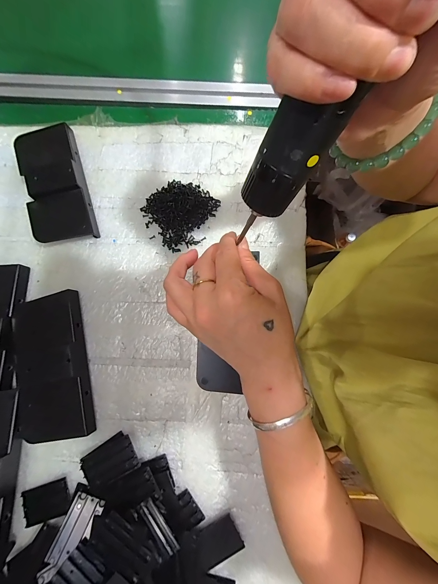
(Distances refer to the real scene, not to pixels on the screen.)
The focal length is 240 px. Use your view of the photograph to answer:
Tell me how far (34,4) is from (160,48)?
1.228 feet

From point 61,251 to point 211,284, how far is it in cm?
24.9

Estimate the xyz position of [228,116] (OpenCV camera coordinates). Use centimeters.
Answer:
(1.4, -26.0, 36.0)

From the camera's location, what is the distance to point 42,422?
268mm

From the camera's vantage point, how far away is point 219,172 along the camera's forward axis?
1.105 ft

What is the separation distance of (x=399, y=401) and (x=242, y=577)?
0.859 feet

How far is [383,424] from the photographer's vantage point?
0.173m

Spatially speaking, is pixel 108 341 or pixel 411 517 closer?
pixel 411 517

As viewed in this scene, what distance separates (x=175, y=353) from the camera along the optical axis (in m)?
0.299

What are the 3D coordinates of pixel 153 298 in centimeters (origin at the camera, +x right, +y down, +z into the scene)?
(-8.4, 0.8, 30.9)

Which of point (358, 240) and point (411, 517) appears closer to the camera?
point (411, 517)

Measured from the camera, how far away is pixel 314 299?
28.7cm

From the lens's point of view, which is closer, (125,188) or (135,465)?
(135,465)

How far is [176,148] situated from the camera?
1.123 feet

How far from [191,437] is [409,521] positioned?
0.199 m

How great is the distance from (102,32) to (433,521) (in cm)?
132.4

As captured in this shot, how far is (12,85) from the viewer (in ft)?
1.210

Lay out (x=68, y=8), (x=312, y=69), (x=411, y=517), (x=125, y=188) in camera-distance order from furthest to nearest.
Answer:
(x=68, y=8) → (x=125, y=188) → (x=411, y=517) → (x=312, y=69)

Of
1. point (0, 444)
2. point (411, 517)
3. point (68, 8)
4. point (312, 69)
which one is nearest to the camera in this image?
point (312, 69)

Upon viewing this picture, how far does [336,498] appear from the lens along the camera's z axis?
19.3 cm

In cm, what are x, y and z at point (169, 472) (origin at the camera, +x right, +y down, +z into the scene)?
(-5.6, 20.2, 27.2)

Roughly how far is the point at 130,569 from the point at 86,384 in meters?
0.176

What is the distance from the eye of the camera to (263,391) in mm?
187
